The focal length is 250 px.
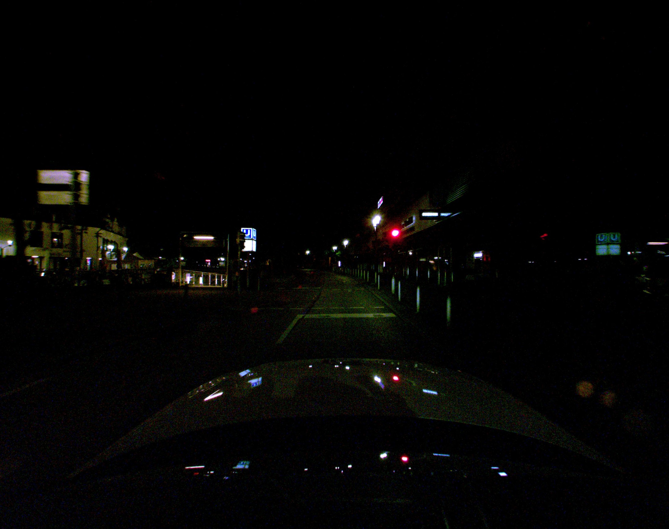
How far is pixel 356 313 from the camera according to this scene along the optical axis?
760 centimetres

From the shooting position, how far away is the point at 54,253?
32.5m

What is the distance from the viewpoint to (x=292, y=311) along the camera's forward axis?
8236 millimetres

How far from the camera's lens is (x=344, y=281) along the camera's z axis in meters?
21.5

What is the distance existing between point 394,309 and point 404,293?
3.92 meters

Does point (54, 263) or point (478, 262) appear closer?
point (478, 262)

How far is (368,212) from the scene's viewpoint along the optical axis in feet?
130

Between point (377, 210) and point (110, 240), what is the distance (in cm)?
4497

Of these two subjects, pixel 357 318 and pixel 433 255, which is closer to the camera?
pixel 357 318

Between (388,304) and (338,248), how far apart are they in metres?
50.3

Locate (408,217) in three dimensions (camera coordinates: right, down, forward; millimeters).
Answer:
(4563, -2942, 16390)

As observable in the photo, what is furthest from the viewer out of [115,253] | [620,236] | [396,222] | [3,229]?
[115,253]

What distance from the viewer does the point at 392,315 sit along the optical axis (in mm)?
7304

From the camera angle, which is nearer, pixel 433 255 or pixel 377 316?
pixel 377 316

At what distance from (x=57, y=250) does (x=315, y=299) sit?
1652 inches

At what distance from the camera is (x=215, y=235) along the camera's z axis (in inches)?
622

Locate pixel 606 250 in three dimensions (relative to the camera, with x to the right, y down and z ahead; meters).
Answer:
(6.58, -0.30, 6.15)

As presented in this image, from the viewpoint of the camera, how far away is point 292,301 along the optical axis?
1021 centimetres

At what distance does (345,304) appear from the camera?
9323 millimetres

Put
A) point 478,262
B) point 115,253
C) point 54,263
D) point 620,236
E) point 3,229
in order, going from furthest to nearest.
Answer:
1. point 115,253
2. point 54,263
3. point 3,229
4. point 478,262
5. point 620,236

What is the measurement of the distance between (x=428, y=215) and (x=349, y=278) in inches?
561

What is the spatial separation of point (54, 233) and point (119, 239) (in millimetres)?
19813

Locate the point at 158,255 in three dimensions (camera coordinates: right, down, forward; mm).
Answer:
(-48142, -1868, 66624)
